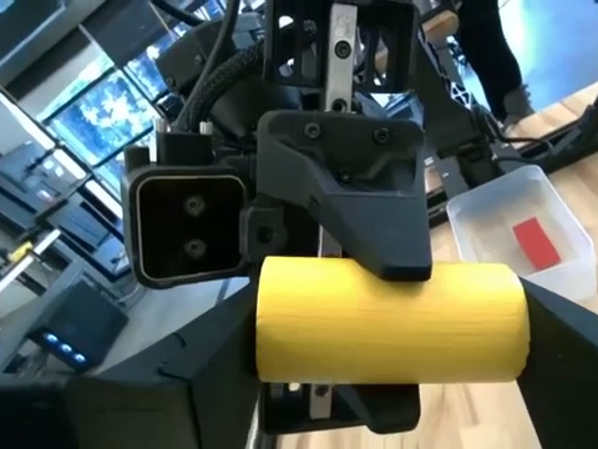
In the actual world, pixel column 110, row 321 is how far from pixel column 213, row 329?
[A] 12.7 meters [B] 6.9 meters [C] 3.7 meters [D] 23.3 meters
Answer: C
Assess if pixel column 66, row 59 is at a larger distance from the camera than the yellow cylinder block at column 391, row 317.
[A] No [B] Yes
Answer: B
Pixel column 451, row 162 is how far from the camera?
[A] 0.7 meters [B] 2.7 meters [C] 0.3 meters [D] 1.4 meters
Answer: A
